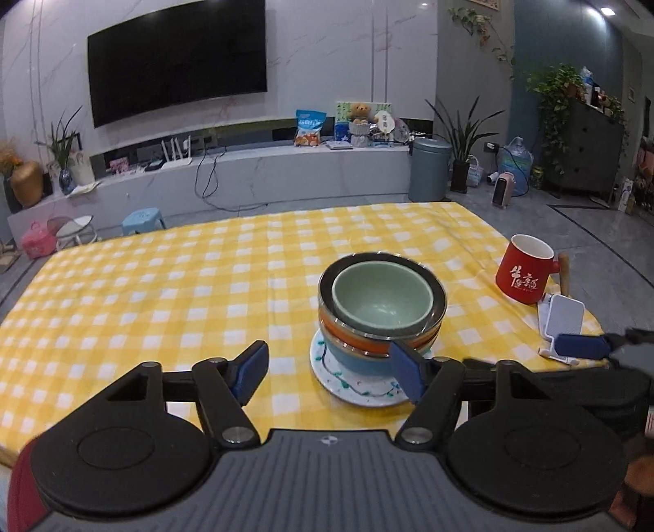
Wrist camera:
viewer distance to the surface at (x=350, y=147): 181.4 centimeters.
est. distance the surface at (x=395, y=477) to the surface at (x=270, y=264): 50.5 centimeters.
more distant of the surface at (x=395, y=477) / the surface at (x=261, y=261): The surface at (x=261, y=261).
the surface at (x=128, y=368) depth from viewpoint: 33.1 centimeters.
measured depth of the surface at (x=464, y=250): 54.2 centimeters.
